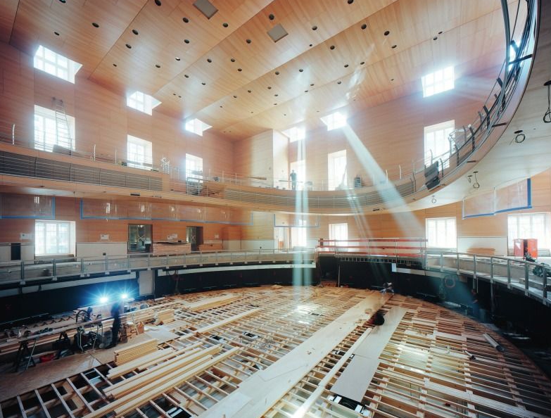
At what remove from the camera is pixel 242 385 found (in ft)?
15.6

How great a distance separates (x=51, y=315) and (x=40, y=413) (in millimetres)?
6646

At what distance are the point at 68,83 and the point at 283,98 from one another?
12.9 m

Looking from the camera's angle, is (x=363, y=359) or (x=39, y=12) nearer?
(x=363, y=359)

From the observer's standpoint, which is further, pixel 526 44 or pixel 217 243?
pixel 217 243

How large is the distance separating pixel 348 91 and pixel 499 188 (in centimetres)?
1110

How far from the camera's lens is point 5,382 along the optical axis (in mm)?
5065

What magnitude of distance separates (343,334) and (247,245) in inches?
588

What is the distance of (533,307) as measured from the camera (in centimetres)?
623

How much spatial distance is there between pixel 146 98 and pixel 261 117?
8.56m

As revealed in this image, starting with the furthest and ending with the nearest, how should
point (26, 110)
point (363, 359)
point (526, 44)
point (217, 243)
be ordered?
point (217, 243) > point (26, 110) > point (363, 359) > point (526, 44)

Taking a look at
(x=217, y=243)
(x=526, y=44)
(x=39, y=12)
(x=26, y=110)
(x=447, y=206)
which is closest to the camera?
(x=526, y=44)

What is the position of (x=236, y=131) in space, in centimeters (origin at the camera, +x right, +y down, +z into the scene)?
(-355, -707, 2263)

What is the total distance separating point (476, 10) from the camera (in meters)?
11.0

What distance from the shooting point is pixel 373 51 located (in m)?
13.4

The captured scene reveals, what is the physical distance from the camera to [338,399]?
14.3 feet

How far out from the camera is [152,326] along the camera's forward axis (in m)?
8.02

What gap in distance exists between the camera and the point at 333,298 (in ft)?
37.8

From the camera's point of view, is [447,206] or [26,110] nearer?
[26,110]

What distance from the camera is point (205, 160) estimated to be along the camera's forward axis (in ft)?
71.5

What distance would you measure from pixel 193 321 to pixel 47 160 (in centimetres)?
970

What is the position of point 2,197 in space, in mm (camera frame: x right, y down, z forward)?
(-12004, -512, 10872)

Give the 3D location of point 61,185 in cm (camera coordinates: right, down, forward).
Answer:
(-949, -105, 1097)
